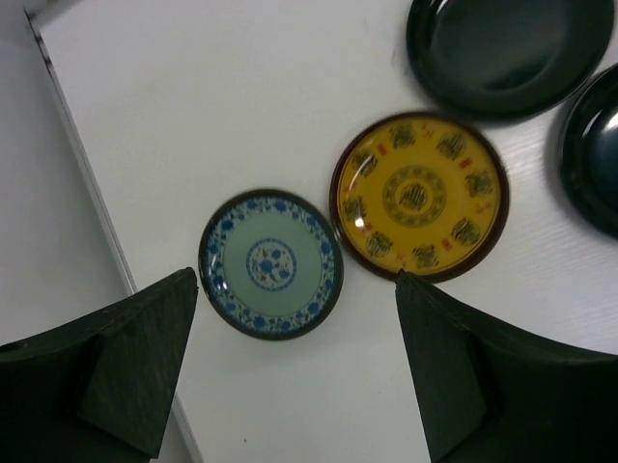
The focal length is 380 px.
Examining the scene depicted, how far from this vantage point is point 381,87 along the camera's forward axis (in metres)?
0.344

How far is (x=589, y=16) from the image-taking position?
288 mm

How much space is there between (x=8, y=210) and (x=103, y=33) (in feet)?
0.739

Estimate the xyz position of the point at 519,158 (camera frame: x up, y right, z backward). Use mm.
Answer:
(62, 175, -318)

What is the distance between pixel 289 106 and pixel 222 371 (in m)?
0.291

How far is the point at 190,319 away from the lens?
0.145 meters

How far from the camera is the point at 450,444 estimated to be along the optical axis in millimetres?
94

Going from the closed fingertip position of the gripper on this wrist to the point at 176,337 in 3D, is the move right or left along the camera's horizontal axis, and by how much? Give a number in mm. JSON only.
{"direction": "left", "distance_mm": 39}

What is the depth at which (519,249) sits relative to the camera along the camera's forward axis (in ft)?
1.064

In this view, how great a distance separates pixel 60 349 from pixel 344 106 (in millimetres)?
325

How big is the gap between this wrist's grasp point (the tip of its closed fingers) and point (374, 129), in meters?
0.225

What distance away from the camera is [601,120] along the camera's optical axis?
29.0 cm

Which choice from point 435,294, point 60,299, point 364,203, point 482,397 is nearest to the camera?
point 482,397

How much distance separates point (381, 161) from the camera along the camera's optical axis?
1.132ft

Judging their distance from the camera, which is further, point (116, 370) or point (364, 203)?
point (364, 203)

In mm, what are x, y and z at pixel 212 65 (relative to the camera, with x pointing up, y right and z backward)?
(172, -103, -388)

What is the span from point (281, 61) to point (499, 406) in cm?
36.4

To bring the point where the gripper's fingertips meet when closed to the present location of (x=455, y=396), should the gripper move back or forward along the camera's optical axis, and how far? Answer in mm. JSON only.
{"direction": "back", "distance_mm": 59}

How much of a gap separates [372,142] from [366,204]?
5.7 cm

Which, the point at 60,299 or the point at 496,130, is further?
the point at 60,299

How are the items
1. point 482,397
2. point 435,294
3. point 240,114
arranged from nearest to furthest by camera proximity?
point 482,397
point 435,294
point 240,114

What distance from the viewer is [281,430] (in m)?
0.403

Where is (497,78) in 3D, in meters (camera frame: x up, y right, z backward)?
(0.128, 0.154, -0.312)

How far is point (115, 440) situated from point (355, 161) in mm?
295

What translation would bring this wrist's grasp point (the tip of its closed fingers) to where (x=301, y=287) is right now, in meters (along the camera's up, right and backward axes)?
(-0.037, -0.004, -0.224)

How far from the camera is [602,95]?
28.7 centimetres

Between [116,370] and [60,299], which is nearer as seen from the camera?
[116,370]
